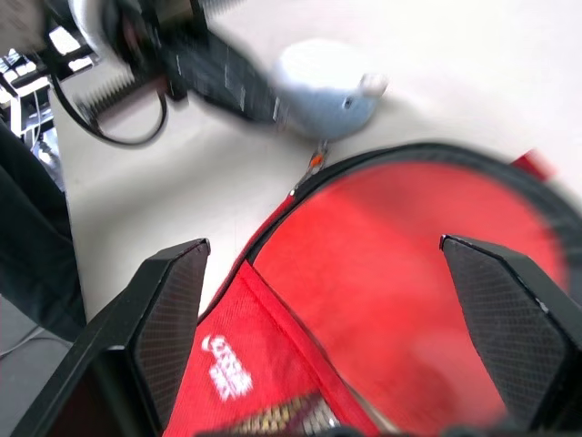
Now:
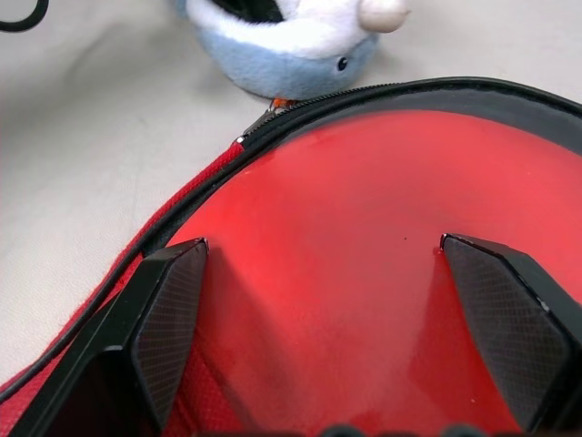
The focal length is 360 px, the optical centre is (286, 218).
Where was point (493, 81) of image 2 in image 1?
[421, 144]
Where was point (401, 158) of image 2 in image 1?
[367, 194]
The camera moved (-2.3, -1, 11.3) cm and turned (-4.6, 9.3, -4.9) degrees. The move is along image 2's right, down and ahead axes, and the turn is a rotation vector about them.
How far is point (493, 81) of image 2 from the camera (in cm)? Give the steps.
Match in image 1: (421, 144)
Lens distortion: small
With the camera's turn undone = (421, 144) rotated by (4.6, -9.3, 4.9) degrees = (366, 127)
Disparity in x = 366 - 493 = -127 px
Pixels from centre = 366 - 286 = 80 px
Depth = (focal length × move right - pixels from centre × move ahead) / disparity = (360 × (-2.3) - 80 × 11.3) / (-127) = (-828 - 904) / (-127) = -1732 / (-127) = 13.6 cm
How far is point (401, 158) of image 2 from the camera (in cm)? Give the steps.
Match in image 1: (367, 194)
Lens distortion: small
With the camera's turn undone = (367, 194) rotated by (4.6, -9.3, 4.9) degrees = (311, 170)
Disparity in x = 311 - 401 = -90 px
Pixels from centre = 311 - 286 = 25 px
Depth = (focal length × move right - pixels from centre × move ahead) / disparity = (360 × (-2.3) - 25 × 11.3) / (-90) = (-828 - 282.5) / (-90) = -1110.5 / (-90) = 12.3 cm
